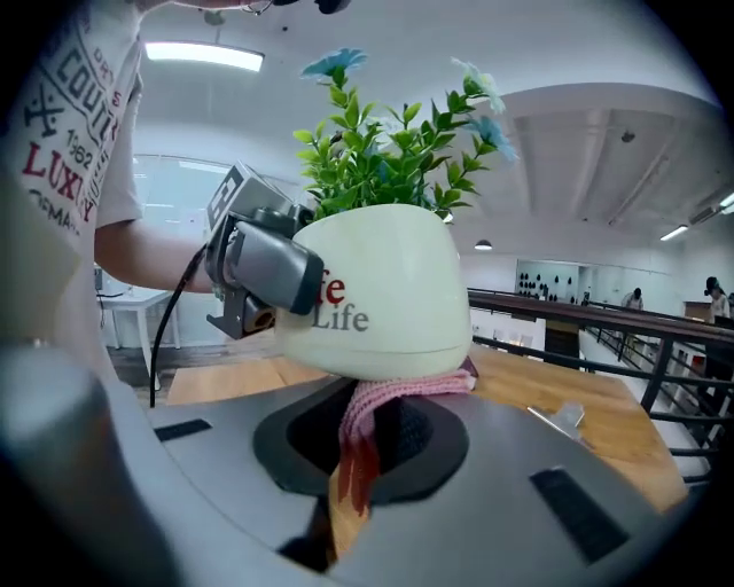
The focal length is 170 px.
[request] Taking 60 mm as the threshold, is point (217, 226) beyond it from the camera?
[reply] yes
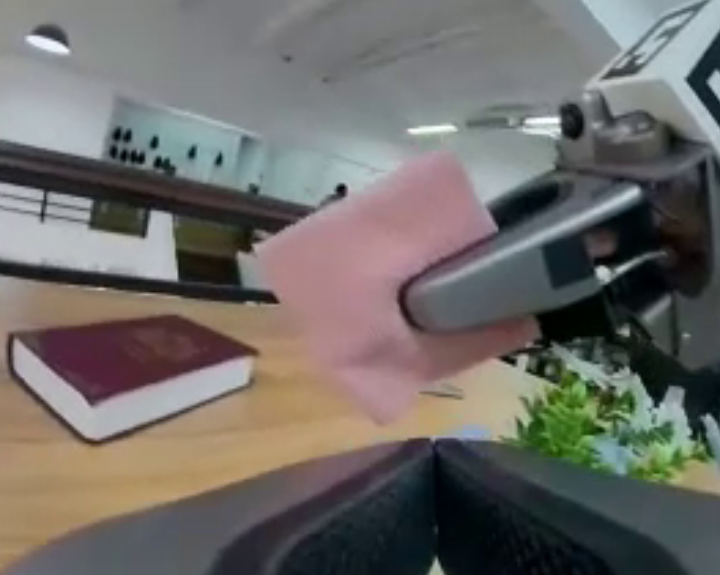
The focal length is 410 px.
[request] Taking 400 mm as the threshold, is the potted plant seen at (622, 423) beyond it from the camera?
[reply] no
